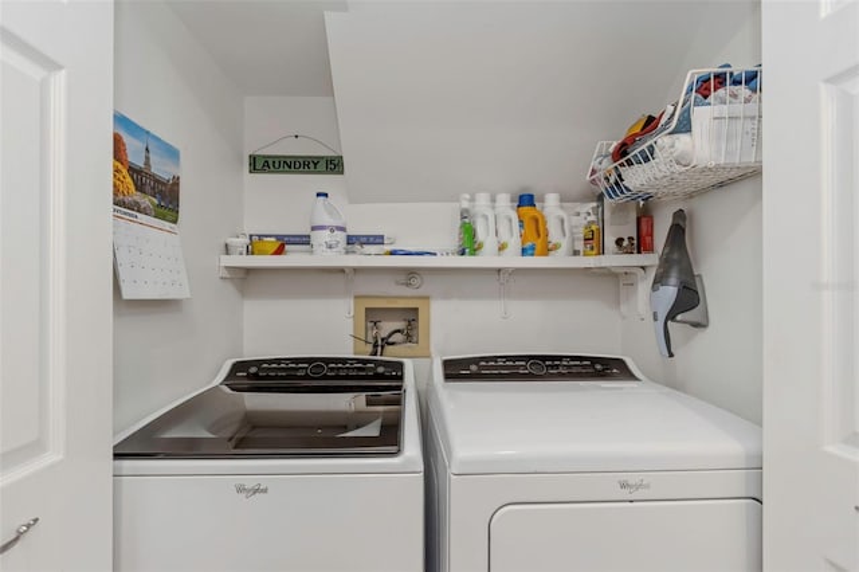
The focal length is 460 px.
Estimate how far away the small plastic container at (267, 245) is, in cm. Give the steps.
Endpoints: (249, 247), (285, 247)
True size ~ 15.4 cm
Size in the image = 285 - 249 = 36 px
Distance = focal length * true size / size in the image = 460 * 15.4 / 36 = 196.8 cm
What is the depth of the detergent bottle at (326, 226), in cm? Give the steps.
Endpoints: (326, 192), (326, 254)
True size ~ 26.2 cm
Size in the image = 254 - 192 = 62 px
Distance = focal length * true size / size in the image = 460 * 26.2 / 62 = 194.4 cm
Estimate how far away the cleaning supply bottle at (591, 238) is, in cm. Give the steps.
Endpoints: (592, 216), (591, 256)
True size ~ 16.3 cm
Size in the image = sqrt((592 - 591)**2 + (256 - 216)**2) = 40 px
Distance = focal length * true size / size in the image = 460 * 16.3 / 40 = 187.4 cm
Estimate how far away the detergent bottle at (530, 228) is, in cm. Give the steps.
Endpoints: (528, 192), (536, 256)
True size ~ 27.2 cm
Size in the image = sqrt((536 - 528)**2 + (256 - 192)**2) = 64 px
Distance = focal length * true size / size in the image = 460 * 27.2 / 64 = 195.5 cm
